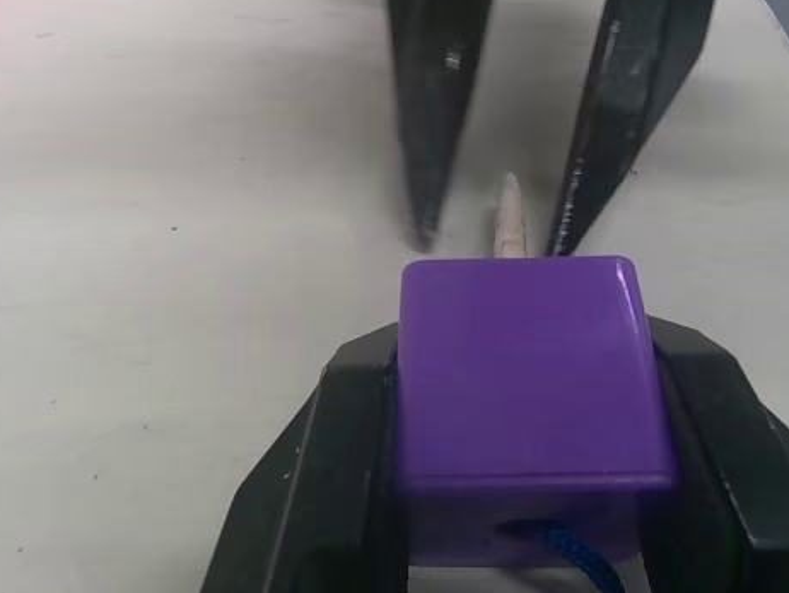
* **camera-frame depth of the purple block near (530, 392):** 7.4 cm
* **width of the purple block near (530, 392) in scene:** 2.9 cm
